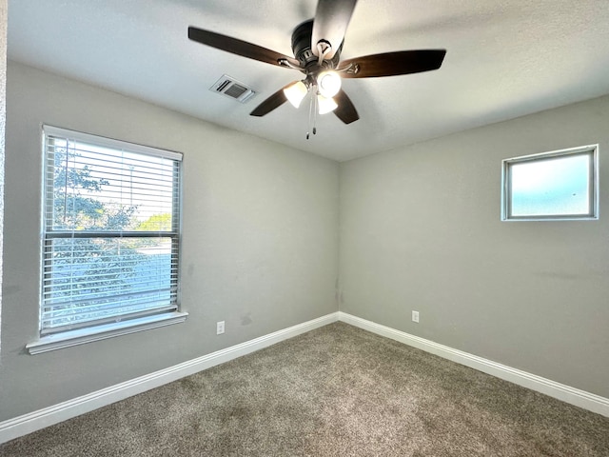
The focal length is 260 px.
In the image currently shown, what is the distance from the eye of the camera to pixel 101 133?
1.96 m

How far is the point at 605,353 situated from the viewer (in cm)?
194

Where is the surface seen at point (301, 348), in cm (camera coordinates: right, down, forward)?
(-4, 131, 287)

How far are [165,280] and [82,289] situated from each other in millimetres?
554

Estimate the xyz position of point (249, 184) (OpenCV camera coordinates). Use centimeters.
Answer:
(-58, -47, 280)

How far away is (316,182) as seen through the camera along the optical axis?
11.4 ft

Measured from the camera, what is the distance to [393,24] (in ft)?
4.51

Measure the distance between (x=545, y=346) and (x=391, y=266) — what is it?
1478mm

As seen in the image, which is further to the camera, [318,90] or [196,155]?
[196,155]

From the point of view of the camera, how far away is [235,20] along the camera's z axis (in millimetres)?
1372

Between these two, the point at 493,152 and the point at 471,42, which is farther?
the point at 493,152

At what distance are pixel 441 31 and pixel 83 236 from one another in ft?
8.61

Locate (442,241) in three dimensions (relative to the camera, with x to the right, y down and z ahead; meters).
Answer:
(1.45, 0.14, 2.79)

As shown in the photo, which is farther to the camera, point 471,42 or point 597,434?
point 597,434

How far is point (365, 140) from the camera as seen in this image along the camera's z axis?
9.64ft

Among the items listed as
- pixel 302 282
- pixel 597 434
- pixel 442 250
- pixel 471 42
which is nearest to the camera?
pixel 471 42

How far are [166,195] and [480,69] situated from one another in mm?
2518

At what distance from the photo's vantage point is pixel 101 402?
1928mm

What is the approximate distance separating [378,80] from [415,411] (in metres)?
2.37

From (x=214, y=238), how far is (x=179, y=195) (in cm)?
50

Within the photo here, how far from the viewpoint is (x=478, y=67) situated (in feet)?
5.49

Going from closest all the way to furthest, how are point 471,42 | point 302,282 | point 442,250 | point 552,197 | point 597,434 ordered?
point 471,42, point 597,434, point 552,197, point 442,250, point 302,282

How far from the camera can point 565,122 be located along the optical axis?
2102 mm
